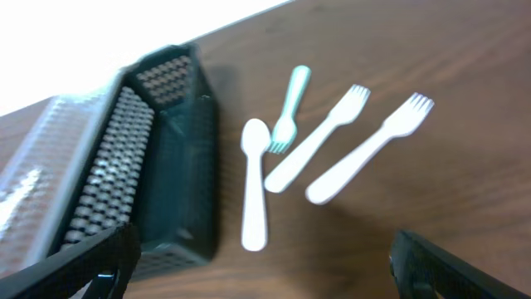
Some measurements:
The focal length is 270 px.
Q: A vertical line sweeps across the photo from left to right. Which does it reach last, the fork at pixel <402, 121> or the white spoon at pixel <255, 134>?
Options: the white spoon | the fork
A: the fork
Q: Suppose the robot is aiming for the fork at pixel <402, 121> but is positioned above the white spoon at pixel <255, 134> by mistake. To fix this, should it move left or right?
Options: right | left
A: right
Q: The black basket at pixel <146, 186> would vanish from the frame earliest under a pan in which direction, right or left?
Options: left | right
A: right
